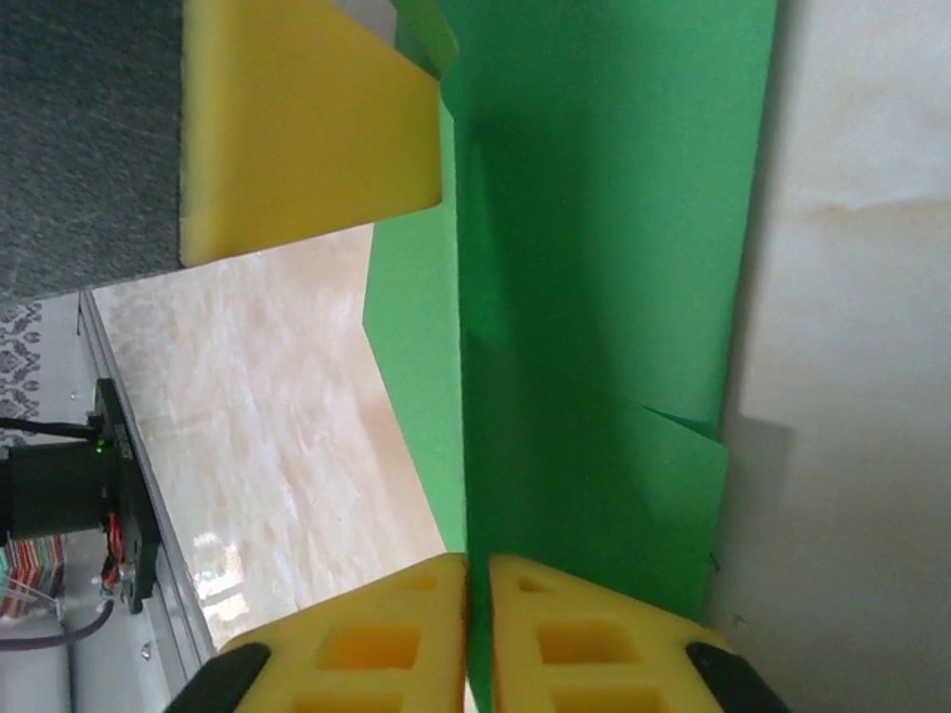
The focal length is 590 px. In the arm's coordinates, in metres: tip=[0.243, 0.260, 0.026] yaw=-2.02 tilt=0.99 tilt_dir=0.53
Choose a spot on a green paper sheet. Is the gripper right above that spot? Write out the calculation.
Green paper sheet: at (605, 115)
Spot straight below the gripper: (549, 564)
Error right in the image ≈ 0.018 m
Error up in the image ≈ 0.072 m
Image right, in the arm's axes = (cos(yaw), sin(yaw)) = (cos(-2.02), sin(-2.02)) = (-0.434, -0.901)
Image up, in the arm's axes = (-sin(yaw), cos(yaw)) = (0.901, -0.434)
Move = error right * image right + error up * image up = 0.018 * (-0.434, -0.901) + 0.072 * (0.901, -0.434) = (0.057, -0.047) m
Target = tip + move = (0.243, 0.260) + (0.057, -0.047) = (0.300, 0.213) m
Distance to move = sqrt(0.057^2 + (-0.047)^2) = 0.074 m
Lined up (within 0.02 m)? 0.074 >= 0.02, so no
